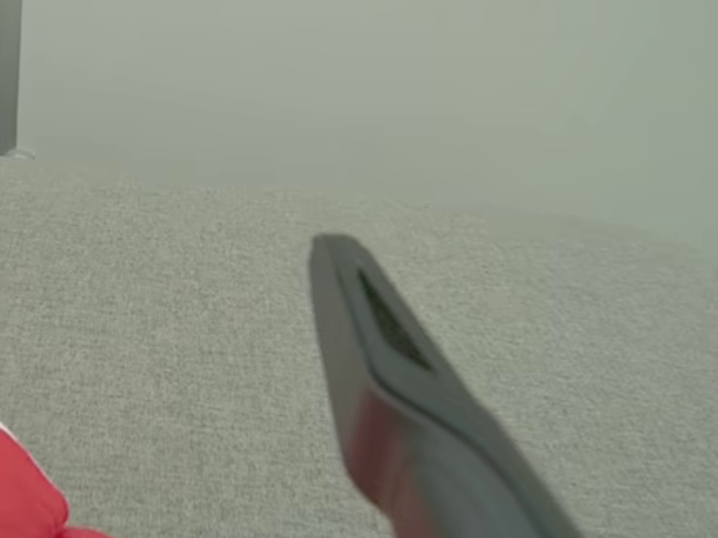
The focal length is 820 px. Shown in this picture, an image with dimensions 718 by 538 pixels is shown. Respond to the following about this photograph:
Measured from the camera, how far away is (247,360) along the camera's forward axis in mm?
339

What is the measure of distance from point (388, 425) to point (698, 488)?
0.303 meters

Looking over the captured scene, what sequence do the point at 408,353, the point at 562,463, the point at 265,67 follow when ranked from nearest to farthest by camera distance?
the point at 408,353
the point at 562,463
the point at 265,67

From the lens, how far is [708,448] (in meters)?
0.383

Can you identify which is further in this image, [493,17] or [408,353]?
[493,17]

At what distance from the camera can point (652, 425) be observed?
1.264 feet

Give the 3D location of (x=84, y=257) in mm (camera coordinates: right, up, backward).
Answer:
(-126, 4, -373)

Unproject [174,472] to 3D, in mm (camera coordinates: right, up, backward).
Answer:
(-61, -69, -278)

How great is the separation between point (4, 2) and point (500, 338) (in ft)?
1.764

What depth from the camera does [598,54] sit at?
2.696ft

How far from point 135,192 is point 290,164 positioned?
38.1 centimetres

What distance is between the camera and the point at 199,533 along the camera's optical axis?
0.863 ft

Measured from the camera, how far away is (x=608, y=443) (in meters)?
0.365

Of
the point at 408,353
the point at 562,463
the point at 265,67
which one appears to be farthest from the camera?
the point at 265,67

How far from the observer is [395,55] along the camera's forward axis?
2.575 ft

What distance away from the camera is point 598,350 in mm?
427

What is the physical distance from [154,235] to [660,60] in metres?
0.590

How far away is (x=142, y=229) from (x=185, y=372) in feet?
0.381

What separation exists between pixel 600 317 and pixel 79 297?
0.842ft

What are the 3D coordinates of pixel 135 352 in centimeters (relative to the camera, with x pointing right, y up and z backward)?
(-8.7, -3.5, -32.4)

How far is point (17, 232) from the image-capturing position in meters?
0.376

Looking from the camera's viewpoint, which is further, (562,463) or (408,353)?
(562,463)

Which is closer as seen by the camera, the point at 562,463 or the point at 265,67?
the point at 562,463
